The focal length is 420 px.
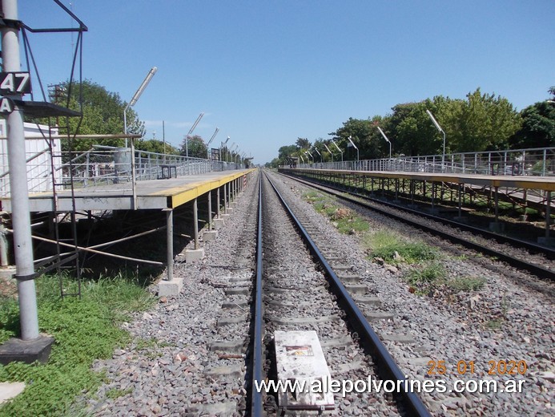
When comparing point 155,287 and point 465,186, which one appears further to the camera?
point 465,186

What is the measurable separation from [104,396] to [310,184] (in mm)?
42086

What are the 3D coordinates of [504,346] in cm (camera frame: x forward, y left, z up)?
(477, -257, -156)

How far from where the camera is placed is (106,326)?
5.05 m

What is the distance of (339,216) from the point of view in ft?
54.5

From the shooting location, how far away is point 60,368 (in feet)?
13.3

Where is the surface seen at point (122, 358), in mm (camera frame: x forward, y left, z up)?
(4570, 1689, -1624)

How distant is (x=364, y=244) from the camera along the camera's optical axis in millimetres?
11094

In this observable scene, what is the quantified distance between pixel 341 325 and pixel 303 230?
24.4 ft

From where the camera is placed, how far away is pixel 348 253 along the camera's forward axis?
9.95m

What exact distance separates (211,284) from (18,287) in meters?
3.47

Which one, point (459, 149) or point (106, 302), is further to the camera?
point (459, 149)

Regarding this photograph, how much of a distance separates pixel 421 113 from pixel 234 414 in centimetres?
6060

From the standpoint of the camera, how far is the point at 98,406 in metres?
3.64

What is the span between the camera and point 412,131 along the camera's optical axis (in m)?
59.9

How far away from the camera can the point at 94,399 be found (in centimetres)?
377

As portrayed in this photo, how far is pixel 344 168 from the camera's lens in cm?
5103

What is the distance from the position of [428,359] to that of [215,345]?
2296 millimetres

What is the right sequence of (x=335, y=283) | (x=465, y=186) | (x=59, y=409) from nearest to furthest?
(x=59, y=409), (x=335, y=283), (x=465, y=186)

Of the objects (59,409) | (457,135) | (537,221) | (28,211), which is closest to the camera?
(59,409)

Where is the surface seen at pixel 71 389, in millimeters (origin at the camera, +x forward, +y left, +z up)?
(3793, 1857, -1629)

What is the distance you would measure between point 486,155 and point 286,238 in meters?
14.6

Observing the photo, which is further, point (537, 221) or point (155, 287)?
point (537, 221)
